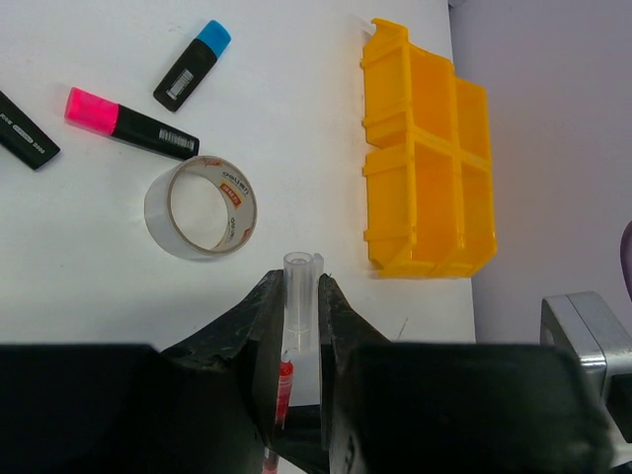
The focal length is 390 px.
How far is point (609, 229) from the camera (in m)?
0.604
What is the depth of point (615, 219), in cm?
59.8
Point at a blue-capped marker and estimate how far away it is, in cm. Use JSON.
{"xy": [200, 54], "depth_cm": 35.8}
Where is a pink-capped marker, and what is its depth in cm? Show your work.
Pixel: (93, 113)
Edge pixels: (126, 142), (137, 112)
Size in pixels = √((137 - 126)² + (142 - 112)²) = 32 px
Physical size ≈ 2.6 cm
Distance = focal length × physical size / size in pixels = 390 × 2.6 / 32 = 31.7 cm
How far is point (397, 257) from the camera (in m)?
0.480
